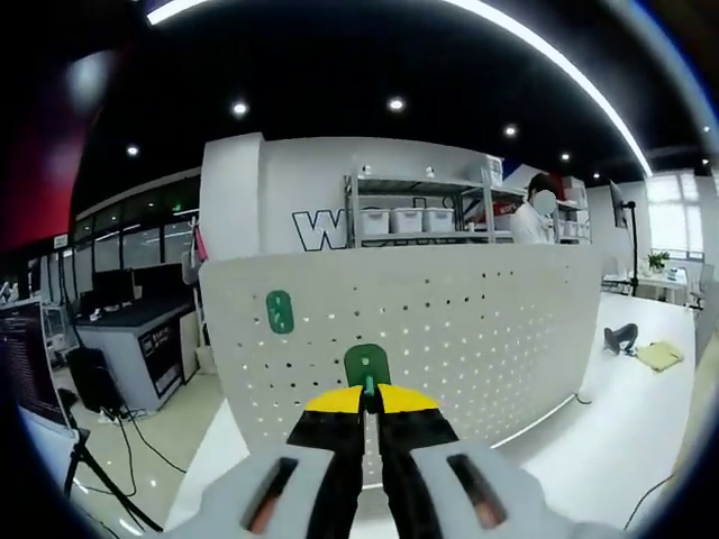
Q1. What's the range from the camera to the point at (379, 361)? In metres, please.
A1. 0.125

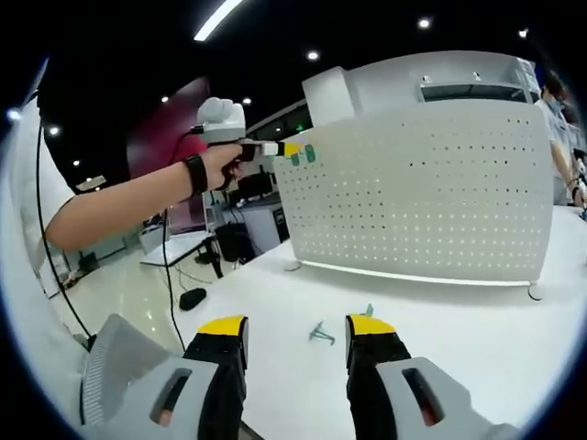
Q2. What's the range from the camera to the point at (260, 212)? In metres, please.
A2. 2.489

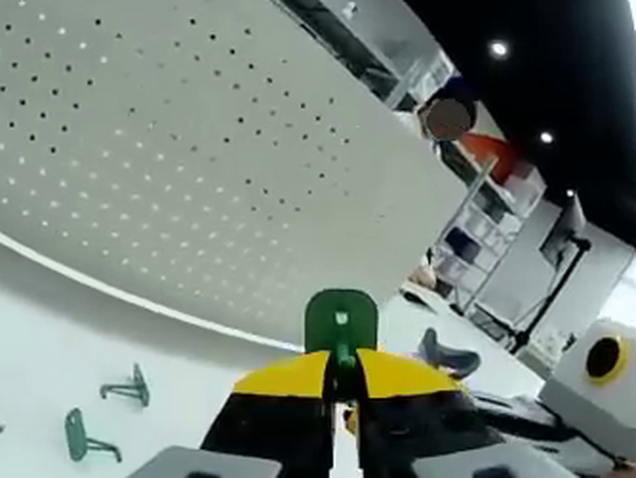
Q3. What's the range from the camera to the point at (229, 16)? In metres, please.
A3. 0.339

